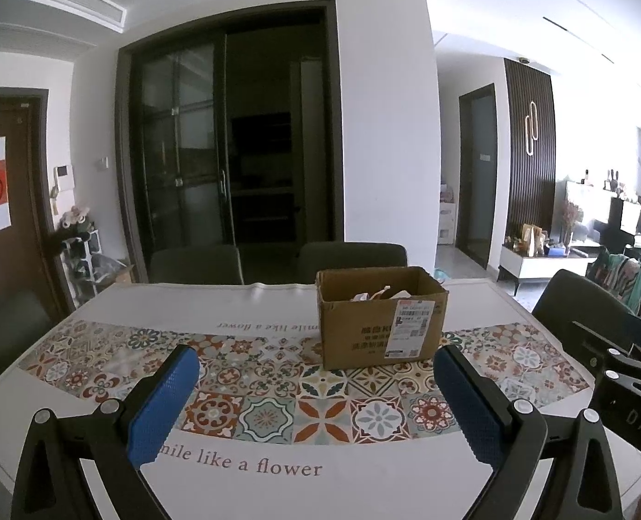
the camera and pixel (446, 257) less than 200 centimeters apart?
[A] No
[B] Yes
A
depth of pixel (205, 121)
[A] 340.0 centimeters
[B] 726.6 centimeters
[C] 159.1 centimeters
C
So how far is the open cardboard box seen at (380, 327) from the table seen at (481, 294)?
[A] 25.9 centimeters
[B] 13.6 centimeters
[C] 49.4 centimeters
C
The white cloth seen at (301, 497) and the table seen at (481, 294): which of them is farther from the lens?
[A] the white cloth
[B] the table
B
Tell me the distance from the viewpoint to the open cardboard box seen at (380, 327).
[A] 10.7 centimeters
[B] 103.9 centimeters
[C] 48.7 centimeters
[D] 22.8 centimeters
C
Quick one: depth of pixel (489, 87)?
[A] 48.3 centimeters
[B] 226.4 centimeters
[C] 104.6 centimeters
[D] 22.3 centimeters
B
